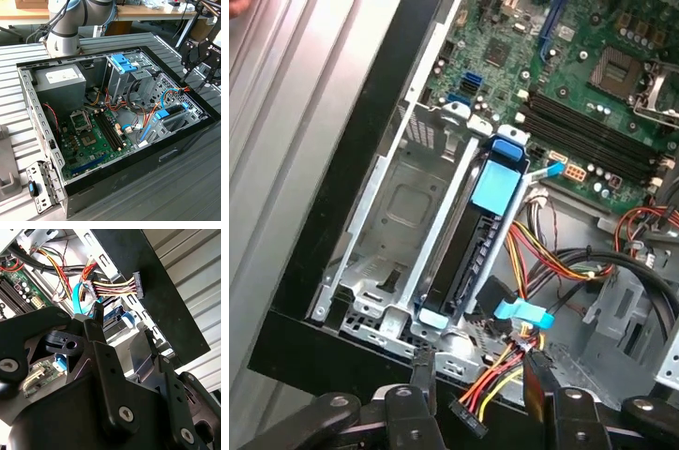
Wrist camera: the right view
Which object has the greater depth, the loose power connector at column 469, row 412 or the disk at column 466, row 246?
disk
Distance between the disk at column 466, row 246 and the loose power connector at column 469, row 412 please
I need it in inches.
3.5
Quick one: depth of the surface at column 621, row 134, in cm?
35.0
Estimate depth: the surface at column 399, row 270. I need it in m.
0.327
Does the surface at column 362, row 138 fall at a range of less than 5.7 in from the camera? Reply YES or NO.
NO
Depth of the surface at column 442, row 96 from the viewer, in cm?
34.5
